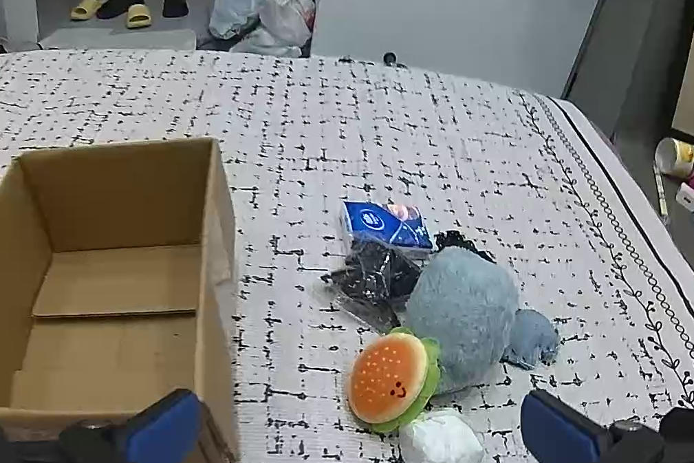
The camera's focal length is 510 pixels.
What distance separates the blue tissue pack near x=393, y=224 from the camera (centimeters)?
43.0
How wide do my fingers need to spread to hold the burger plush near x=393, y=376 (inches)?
2.0
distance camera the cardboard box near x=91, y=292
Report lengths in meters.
0.335
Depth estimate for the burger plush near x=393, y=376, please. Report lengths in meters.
0.294
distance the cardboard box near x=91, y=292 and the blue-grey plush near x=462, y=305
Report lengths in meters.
0.259
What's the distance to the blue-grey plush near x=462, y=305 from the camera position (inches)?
12.3
